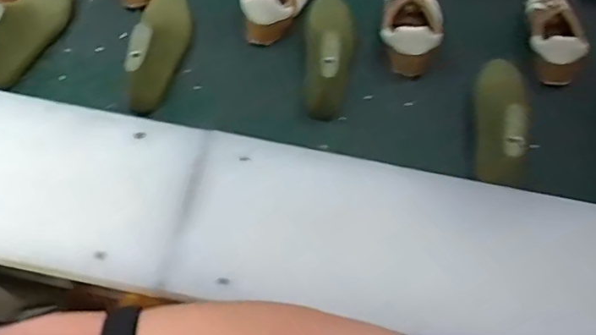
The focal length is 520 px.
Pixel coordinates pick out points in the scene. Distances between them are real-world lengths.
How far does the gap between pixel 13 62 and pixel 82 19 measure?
16.4 centimetres

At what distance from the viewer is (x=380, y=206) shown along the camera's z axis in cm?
77.8

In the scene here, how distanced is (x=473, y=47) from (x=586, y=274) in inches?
21.13

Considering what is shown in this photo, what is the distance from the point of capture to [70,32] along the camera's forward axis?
887 millimetres

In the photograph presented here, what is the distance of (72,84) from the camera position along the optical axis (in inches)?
30.94

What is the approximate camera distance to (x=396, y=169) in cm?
74.1

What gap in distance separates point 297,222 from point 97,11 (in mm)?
530

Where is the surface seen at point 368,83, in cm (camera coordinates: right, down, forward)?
(11.6, -14.0, 87.8)

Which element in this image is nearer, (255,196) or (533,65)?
(255,196)

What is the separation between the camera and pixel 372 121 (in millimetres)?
886

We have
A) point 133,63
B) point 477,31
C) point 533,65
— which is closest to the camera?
point 133,63

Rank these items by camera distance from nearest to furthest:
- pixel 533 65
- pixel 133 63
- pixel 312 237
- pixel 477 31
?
pixel 133 63
pixel 312 237
pixel 533 65
pixel 477 31

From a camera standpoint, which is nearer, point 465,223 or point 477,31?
point 465,223

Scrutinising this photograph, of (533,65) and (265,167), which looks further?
(533,65)

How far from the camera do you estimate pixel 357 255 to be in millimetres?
820

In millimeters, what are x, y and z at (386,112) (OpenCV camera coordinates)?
(145, -90, 872)

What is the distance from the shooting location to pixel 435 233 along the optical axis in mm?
788

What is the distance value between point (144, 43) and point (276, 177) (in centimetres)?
27.6

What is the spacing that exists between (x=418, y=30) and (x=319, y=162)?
30.6 centimetres

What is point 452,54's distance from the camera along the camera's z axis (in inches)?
34.95

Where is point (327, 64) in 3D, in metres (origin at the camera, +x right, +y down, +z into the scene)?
(0.044, -0.154, 0.784)

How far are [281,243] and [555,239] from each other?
0.380 m

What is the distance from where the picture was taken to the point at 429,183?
0.749 metres
